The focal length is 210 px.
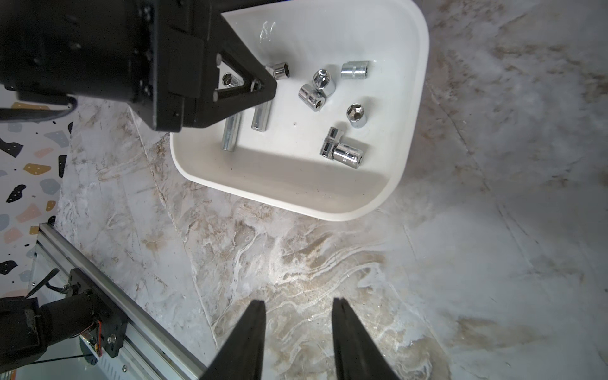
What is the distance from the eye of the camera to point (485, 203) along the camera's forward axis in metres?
0.18

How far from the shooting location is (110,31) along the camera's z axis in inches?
3.63

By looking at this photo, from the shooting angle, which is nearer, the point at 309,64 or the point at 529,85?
the point at 529,85

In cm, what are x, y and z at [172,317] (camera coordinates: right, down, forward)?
(-19.3, 18.2, 32.4)

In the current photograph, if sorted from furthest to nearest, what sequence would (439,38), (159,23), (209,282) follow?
(209,282)
(439,38)
(159,23)

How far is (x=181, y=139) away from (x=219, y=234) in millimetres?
124

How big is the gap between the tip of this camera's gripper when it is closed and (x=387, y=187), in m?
0.09

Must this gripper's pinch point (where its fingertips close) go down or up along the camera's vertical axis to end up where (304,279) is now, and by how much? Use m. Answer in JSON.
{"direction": "down", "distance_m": 0.044}

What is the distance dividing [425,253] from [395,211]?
43 millimetres

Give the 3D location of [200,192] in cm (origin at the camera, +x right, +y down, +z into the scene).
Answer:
(-14.4, 0.5, 31.2)

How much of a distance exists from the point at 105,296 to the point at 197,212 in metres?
0.27

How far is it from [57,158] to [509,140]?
0.86m

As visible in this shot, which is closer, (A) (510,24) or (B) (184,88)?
(B) (184,88)

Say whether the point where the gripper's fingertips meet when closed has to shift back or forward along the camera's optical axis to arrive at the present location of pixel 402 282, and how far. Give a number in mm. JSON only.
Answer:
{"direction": "forward", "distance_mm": 104}

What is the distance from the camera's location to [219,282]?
28.9cm

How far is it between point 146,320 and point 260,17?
0.44 m

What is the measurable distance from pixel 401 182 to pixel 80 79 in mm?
227

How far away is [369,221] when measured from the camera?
0.21 metres

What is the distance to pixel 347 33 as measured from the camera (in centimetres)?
20.2

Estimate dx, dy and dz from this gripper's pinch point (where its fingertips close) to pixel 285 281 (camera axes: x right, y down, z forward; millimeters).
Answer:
(-16, 50, 154)

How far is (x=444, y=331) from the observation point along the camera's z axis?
184 mm

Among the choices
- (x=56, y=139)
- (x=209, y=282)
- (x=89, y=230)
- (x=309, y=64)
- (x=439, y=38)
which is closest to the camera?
(x=439, y=38)

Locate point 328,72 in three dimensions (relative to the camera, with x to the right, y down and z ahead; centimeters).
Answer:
(3.1, -11.2, 22.2)

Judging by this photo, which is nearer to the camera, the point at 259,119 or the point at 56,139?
the point at 259,119

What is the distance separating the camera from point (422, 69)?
5.52 inches

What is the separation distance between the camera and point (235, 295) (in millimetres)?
277

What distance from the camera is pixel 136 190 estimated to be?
379mm
